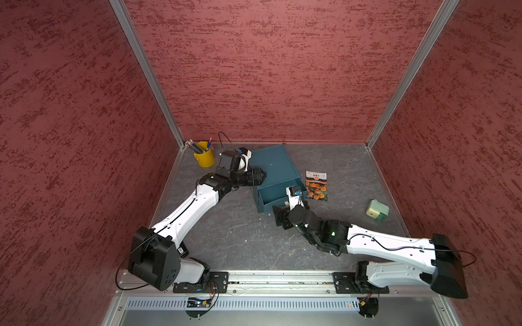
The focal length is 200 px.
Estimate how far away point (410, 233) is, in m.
0.93
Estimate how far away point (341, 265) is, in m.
0.80
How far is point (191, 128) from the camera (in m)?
1.19
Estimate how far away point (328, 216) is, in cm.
92.8
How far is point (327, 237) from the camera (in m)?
0.54
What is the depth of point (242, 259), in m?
0.81
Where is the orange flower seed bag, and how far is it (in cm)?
(316, 182), 105.7 cm
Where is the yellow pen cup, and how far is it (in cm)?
(204, 159), 105.4 cm
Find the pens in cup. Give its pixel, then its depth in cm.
(189, 143), 98.5 cm
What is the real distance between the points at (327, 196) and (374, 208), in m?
0.21
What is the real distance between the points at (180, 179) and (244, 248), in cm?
51.4
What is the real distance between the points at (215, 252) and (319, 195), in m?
0.56
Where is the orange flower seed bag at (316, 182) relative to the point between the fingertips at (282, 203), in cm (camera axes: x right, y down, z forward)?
20.3, -5.1, 30.0
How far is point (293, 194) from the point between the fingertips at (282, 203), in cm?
13.5
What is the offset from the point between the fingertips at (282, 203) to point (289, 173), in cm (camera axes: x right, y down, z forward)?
3.2, -11.4, 6.5
